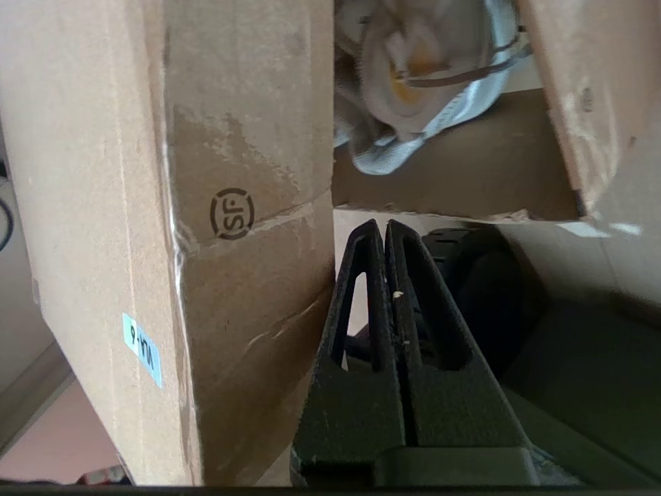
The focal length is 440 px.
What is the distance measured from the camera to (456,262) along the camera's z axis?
41.4 centimetres

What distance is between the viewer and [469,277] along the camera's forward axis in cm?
42.0

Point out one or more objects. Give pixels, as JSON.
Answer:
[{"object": "white sneaker", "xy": [427, 76]}]

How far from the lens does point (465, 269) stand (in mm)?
418

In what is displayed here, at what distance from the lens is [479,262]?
0.430 metres
